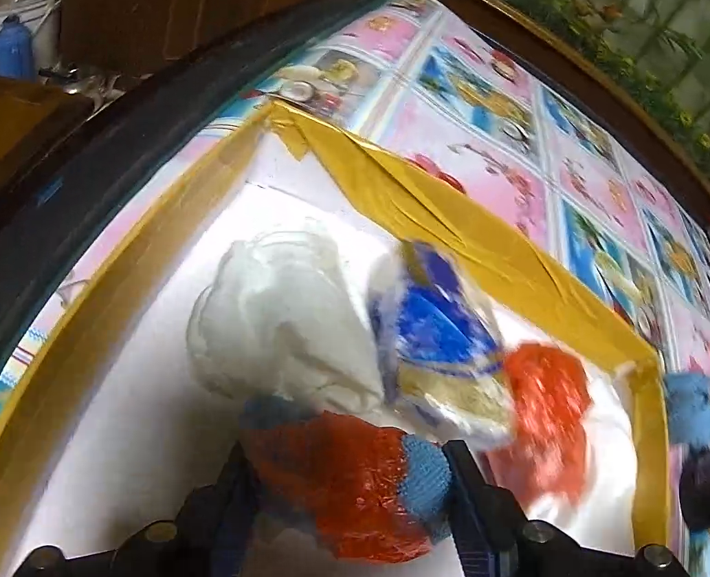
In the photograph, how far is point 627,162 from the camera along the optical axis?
19.44 inches

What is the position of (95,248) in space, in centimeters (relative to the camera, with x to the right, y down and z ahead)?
(-9.8, -1.8, 13.9)

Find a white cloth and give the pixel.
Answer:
(282, 309)

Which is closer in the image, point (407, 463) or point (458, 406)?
point (407, 463)

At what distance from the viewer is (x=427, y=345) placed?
133 mm

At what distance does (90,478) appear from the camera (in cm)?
9.5

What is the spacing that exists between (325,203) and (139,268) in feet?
0.291

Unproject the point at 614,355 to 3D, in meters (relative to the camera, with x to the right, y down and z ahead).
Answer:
(0.135, 0.031, 0.189)

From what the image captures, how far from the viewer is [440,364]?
13.1cm

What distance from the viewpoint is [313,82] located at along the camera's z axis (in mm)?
246

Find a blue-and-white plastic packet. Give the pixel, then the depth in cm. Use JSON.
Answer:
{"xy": [440, 330], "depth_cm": 13.7}

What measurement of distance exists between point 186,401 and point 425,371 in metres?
0.075

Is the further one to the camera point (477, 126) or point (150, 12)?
point (150, 12)

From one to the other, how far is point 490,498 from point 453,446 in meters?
0.023

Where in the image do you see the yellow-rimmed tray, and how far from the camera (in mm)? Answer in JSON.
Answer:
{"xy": [480, 233], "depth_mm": 173}

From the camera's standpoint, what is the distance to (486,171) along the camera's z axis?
0.913 feet

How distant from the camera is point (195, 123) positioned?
0.194 meters

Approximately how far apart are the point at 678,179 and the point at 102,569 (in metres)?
1.567

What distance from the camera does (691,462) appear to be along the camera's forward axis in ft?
0.691

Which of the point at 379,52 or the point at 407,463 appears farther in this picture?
the point at 379,52
